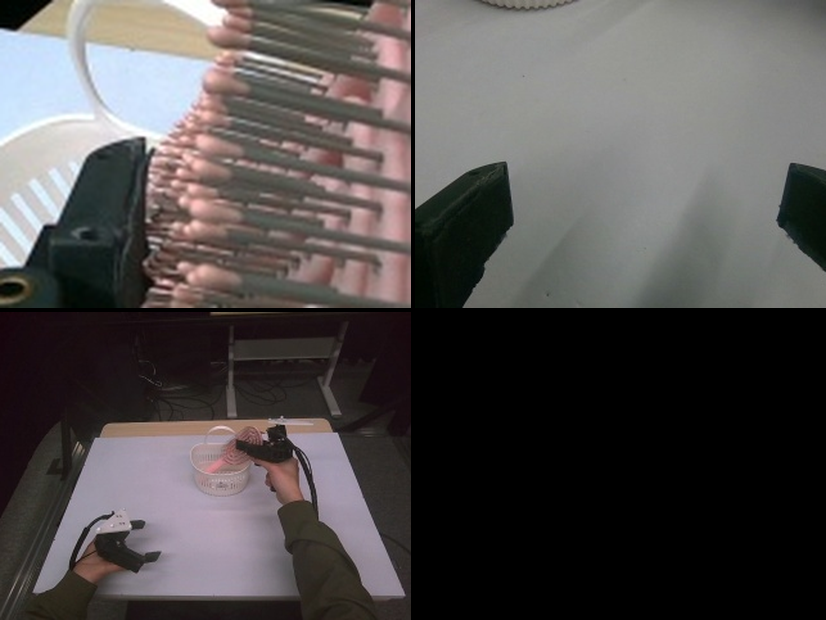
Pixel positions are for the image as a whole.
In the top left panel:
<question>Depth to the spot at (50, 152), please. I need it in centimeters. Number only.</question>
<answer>21.8</answer>
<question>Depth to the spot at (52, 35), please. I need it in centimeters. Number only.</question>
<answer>52.8</answer>
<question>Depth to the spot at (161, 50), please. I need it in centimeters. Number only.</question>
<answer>45.4</answer>
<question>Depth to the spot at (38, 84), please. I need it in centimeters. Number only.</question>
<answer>44.1</answer>
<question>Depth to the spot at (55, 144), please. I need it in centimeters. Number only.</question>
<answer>21.6</answer>
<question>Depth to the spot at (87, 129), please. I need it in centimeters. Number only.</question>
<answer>20.8</answer>
